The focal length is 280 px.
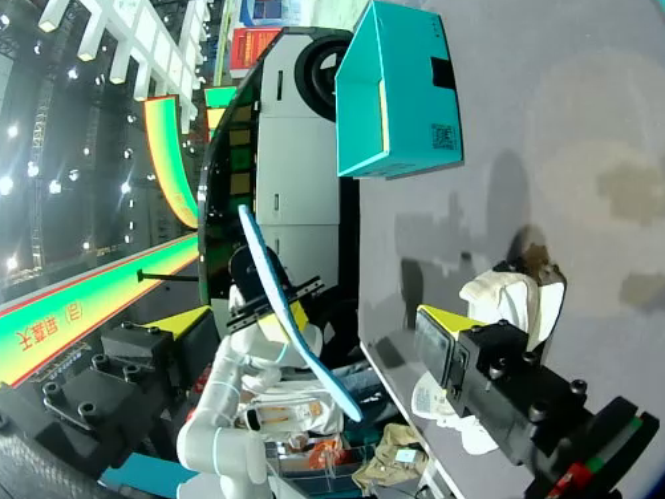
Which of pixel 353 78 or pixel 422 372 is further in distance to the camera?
pixel 353 78

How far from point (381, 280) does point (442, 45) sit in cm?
65.7

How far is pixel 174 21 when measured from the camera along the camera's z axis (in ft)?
15.83

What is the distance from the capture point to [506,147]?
0.31m

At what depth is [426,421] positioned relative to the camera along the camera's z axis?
1.766 feet

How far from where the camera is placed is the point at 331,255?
2.80 metres

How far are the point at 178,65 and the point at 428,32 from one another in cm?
793.7

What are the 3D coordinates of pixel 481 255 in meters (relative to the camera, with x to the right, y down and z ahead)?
(0.230, 0.015, 0.395)

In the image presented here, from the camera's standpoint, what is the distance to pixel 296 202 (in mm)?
2633

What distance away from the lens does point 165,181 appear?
5817mm

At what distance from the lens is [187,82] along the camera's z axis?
5.67 metres

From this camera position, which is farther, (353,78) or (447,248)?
(353,78)

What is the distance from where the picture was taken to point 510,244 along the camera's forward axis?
1.081ft

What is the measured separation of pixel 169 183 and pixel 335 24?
16.892ft

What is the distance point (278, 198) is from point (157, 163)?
16.592ft

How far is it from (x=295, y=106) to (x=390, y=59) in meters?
2.43

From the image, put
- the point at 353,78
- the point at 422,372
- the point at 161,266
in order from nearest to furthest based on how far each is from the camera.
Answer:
the point at 422,372 < the point at 353,78 < the point at 161,266

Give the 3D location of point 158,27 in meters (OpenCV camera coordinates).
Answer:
(-4.667, -5.818, 4.671)

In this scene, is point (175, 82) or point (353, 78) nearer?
point (353, 78)

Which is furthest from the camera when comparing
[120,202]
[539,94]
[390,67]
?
[120,202]

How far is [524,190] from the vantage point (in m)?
0.29

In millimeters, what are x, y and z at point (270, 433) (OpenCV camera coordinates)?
(-308, 1000, 1251)

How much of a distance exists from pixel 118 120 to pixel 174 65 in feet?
7.11
